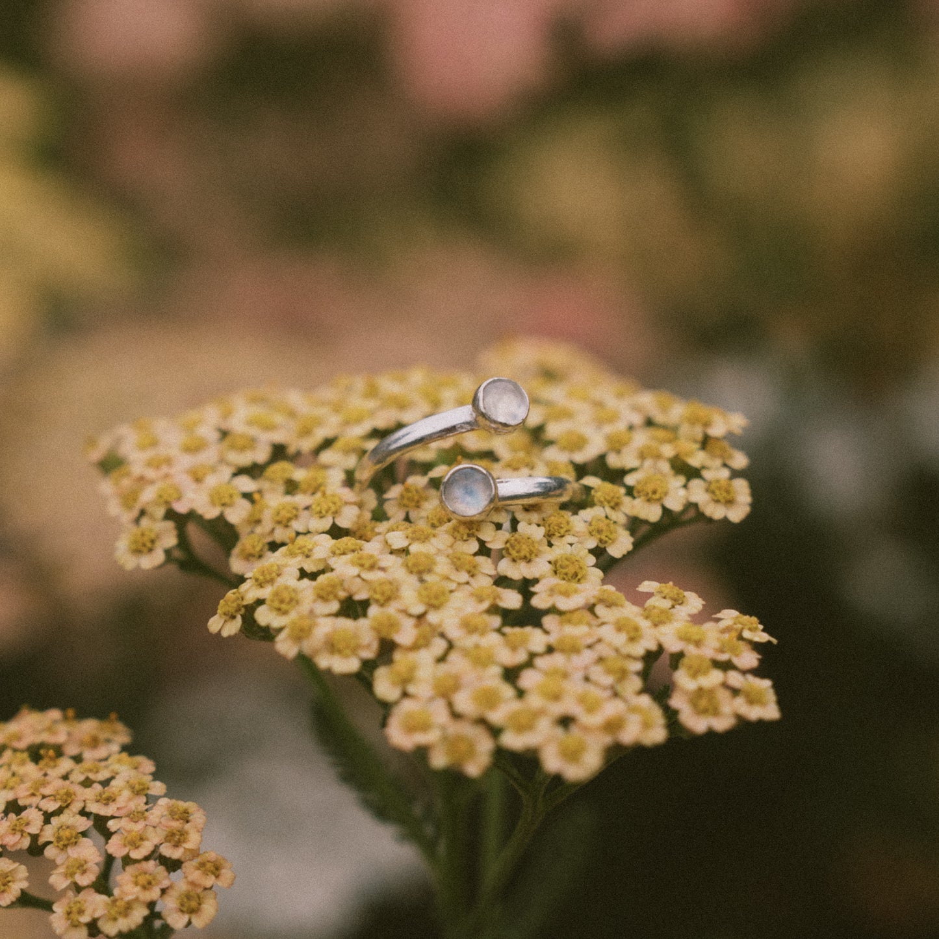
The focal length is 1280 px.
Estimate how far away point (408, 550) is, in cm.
12.0
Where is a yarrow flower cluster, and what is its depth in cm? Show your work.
Position in the image: (459, 580)
Opposite edges: (88, 453), (764, 632)
Size in the image = sqrt((764 - 88)^2 + (632 - 453)^2) = 699 px
True size: about 6.6 cm
Distance = focal length * true size / size in the image = 1280 * 6.6 / 699 = 12.1 cm
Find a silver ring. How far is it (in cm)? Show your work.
Position in the image: (475, 416)
Opposite edges: (355, 470), (524, 394)
Size in the image = sqrt((524 - 355)^2 + (470 - 394)^2) = 185 px
True size: about 1.8 cm
Distance = focal length * true size / size in the image = 1280 * 1.8 / 185 = 12.5 cm
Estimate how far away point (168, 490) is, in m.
0.13
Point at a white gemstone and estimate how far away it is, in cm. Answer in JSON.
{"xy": [468, 491], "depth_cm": 12.1}
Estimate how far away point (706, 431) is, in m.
0.14
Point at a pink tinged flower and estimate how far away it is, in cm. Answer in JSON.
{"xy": [573, 754], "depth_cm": 10.3}
